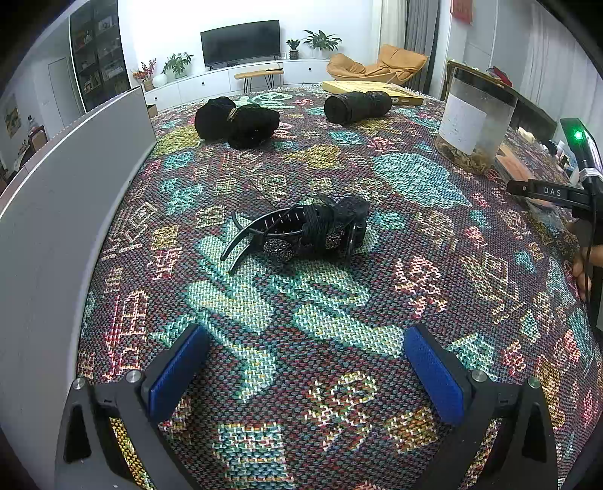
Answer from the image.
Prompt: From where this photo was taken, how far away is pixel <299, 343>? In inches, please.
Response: 4.3 in

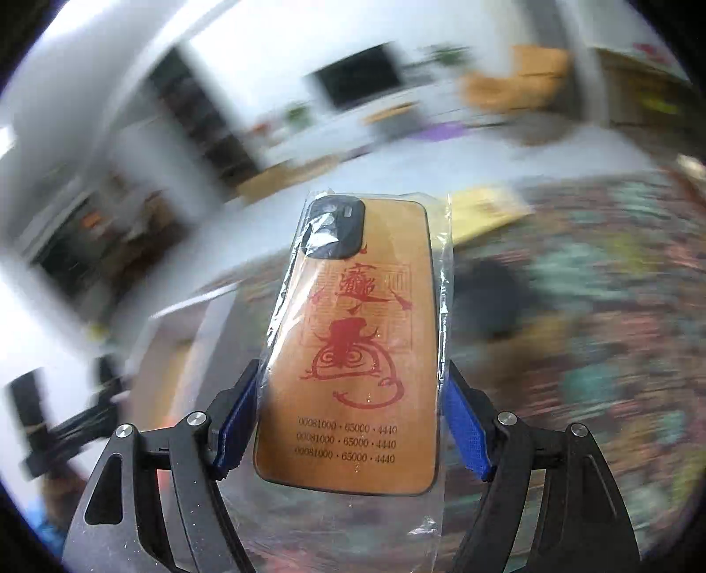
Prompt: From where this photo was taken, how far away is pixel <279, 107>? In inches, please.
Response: 95.4 in

